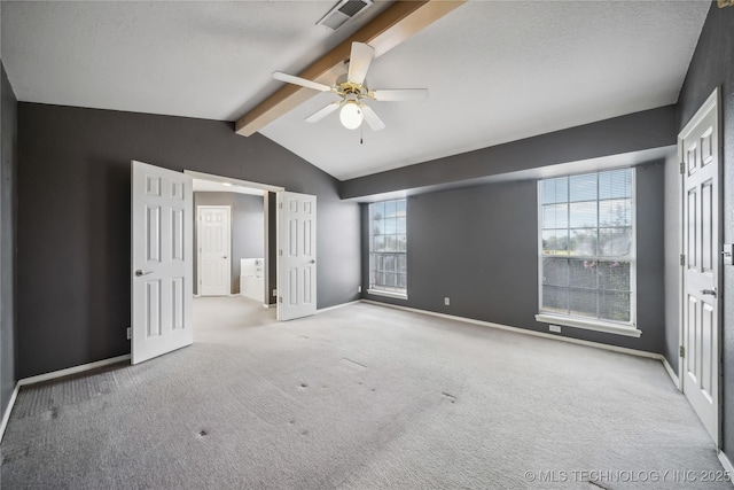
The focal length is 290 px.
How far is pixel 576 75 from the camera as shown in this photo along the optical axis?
2.44 m

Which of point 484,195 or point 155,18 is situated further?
point 484,195

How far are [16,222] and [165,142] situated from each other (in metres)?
1.49

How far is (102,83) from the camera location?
2.56 meters

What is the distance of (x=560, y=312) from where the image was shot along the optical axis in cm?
374

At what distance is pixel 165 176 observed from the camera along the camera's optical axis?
320 centimetres

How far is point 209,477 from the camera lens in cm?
153

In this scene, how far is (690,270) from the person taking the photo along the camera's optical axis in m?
2.20

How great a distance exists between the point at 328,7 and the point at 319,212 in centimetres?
342

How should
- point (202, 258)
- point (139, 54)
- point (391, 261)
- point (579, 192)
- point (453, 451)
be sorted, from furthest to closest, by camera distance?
point (202, 258)
point (391, 261)
point (579, 192)
point (139, 54)
point (453, 451)

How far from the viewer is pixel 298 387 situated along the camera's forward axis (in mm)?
2479

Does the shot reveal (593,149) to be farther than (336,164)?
No

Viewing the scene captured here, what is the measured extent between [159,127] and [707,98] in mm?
4801

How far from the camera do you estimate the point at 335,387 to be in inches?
97.4

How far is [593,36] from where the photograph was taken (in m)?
2.06

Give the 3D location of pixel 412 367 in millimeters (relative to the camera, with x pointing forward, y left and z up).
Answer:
(2863, -444, -1202)

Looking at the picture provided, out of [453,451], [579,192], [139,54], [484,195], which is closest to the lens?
[453,451]

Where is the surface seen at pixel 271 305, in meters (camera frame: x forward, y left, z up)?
(5.62, 1.84, -1.17)

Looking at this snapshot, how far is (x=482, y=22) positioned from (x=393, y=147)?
7.00ft

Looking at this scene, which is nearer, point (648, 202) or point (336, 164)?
point (648, 202)

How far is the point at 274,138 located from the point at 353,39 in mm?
2525

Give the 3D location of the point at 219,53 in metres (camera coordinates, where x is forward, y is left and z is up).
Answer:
(2.38, 1.20, 1.56)

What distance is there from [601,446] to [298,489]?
176cm
